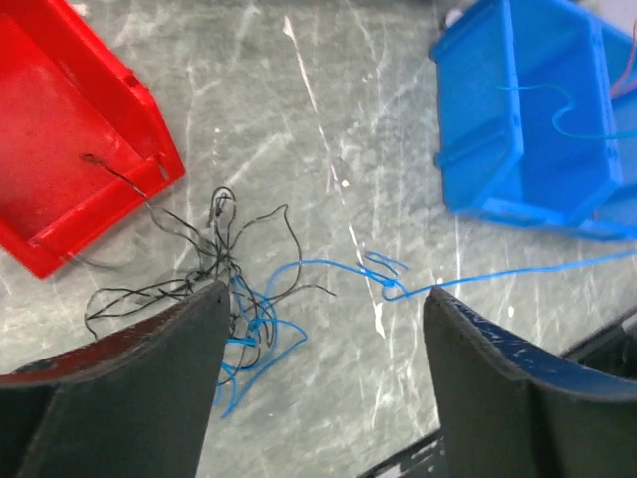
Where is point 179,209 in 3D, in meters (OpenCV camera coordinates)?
(-0.110, -0.023, 0.350)

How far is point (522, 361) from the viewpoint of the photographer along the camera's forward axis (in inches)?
3.11

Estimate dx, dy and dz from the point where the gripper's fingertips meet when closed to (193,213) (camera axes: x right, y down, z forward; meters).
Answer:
(-0.103, -0.039, 0.205)

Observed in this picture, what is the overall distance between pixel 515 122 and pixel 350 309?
224 mm

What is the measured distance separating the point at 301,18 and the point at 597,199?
0.363 m

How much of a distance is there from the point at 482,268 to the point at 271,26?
1.100ft

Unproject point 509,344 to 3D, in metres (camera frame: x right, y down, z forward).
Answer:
(0.041, 0.023, 0.090)

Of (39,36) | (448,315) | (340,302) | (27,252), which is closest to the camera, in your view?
(448,315)

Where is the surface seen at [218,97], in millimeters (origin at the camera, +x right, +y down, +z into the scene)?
(-87, -124, 381)

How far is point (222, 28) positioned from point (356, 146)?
0.164m

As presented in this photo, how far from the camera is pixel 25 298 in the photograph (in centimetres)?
29.7

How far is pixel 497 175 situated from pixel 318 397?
10.00 inches

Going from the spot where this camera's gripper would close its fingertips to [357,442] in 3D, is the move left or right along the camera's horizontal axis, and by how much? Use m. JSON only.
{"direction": "right", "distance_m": 0.032}

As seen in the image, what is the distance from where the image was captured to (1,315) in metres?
0.291

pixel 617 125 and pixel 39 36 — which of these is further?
pixel 617 125

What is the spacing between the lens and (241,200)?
0.372m

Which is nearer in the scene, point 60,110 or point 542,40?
point 60,110

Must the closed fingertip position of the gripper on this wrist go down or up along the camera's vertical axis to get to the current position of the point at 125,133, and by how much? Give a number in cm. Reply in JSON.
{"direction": "up", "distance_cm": 9.6}

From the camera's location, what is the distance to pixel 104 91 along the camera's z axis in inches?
11.86

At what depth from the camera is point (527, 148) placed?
0.521 m

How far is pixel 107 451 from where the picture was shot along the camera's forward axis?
0.075 m

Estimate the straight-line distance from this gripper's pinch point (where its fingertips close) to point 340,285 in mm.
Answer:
249

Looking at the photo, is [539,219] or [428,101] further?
[428,101]

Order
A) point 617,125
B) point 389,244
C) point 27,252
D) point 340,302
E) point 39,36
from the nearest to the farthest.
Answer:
point 27,252, point 39,36, point 340,302, point 389,244, point 617,125

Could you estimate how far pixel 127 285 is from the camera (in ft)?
1.064

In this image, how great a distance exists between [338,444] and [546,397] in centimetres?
34.6

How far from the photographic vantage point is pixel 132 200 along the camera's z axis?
30.5cm
